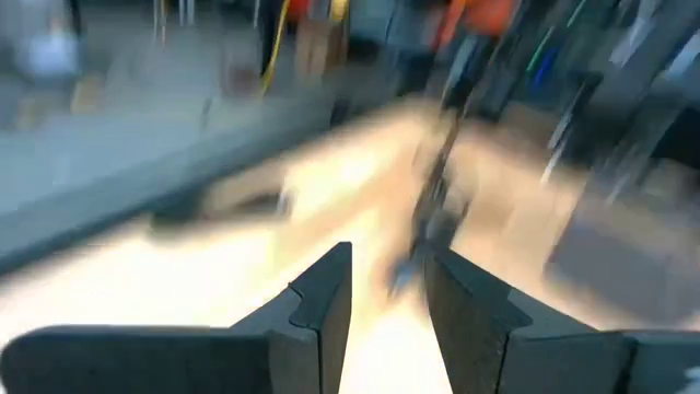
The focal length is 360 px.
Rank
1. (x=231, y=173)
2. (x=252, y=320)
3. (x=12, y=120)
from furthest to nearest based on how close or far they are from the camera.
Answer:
(x=12, y=120)
(x=231, y=173)
(x=252, y=320)

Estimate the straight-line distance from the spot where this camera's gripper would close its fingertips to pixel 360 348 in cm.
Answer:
20.5

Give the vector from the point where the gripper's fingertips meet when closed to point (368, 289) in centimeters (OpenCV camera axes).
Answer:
(0.4, 6.7, 22.9)

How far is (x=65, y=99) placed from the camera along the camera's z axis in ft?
7.897

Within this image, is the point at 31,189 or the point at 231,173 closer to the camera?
the point at 231,173

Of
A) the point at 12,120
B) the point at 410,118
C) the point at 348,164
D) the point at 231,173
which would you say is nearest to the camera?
the point at 231,173

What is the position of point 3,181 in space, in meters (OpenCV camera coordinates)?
(-1.649, -0.087, 1.656)

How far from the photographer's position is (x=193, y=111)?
2.612m

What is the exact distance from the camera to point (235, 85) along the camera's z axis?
9.629 ft

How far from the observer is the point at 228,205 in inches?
15.53

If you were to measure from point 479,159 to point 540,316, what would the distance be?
0.602 meters

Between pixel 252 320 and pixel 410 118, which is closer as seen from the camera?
pixel 252 320

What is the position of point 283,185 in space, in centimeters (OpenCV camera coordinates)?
(-8.7, -1.8, 44.5)

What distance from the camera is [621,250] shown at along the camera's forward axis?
0.341 metres

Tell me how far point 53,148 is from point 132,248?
2.192 m

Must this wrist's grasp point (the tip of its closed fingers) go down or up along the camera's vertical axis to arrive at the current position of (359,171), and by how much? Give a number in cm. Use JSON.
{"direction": "up", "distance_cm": 6.0}

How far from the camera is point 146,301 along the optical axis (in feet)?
0.934

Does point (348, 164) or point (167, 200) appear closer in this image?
point (167, 200)

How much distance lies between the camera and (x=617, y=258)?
0.345 metres

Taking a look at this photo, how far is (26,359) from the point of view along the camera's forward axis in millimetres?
36

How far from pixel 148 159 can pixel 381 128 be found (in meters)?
1.837

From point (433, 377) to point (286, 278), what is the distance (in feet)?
0.498

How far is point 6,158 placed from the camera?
179.1 cm

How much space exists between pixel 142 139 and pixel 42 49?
57.41 inches

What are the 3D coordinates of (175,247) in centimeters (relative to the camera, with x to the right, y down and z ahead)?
(-16.8, 4.6, 33.4)

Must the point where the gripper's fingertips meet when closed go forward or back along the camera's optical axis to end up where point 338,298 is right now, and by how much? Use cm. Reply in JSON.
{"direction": "back", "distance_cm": 3.0}

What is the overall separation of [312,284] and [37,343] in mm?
48
